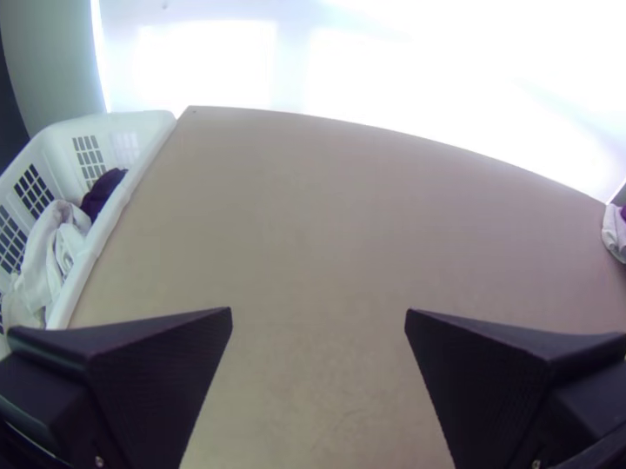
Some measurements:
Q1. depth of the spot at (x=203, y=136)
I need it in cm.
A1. 45.6 cm

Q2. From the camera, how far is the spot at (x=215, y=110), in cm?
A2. 51.6 cm

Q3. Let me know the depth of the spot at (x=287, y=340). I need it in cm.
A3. 26.7 cm

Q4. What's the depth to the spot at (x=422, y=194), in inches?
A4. 17.0 in

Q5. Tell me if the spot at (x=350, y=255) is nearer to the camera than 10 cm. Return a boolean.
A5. False

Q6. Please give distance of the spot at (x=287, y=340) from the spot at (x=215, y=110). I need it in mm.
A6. 447 mm

